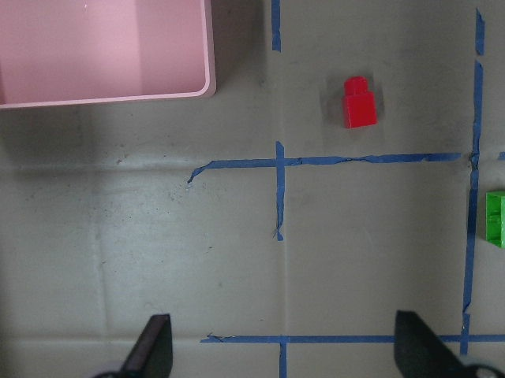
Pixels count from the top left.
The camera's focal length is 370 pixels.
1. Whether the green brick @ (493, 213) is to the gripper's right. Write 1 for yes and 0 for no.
1
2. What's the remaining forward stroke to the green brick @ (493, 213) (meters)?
0.292 m
